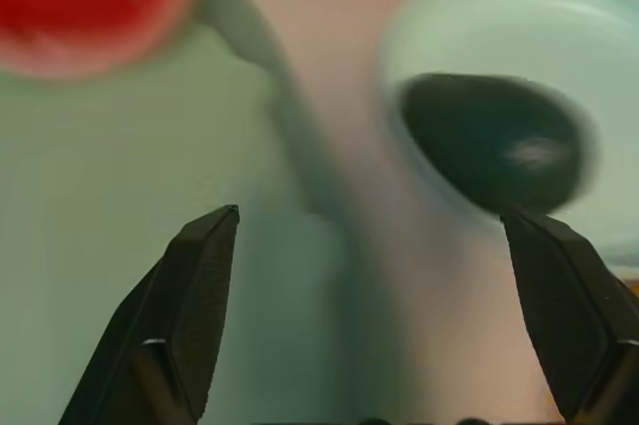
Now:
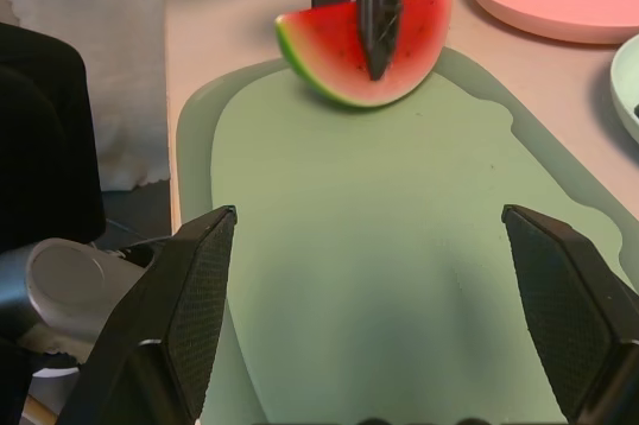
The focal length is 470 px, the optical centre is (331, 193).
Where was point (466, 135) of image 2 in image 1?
[214, 113]
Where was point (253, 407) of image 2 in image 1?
out of view
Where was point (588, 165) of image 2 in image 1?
[343, 155]
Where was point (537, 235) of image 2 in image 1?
on the gripper
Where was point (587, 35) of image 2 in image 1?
out of view
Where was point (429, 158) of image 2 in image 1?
[160, 147]
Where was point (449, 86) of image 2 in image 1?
[216, 39]
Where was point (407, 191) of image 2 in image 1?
[120, 196]
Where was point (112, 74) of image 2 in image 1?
out of view
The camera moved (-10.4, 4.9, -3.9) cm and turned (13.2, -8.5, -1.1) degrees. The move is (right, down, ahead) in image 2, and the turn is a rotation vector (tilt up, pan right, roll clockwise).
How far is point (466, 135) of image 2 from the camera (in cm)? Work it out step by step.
In image 1: (214, 113)
Lens distortion: small
With the camera's turn undone = (214, 113) rotated by (-13.2, 8.5, 1.1) degrees = (288, 221)
Shift in x = 288 - 466 = -178 px
Pixels from centre = 288 - 331 = -43 px
Depth = (focal length · move right - pixels from centre · move ahead) / shift = (470 · (-10.4) - (-43) · (-3.9)) / (-178) = (-4888 - 167.7) / (-178) = -5055.7 / (-178) = 28.4 cm
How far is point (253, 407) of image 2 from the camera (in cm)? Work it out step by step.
In image 1: out of view, so can't triangulate
Estimated depth ≈ 17.3 cm
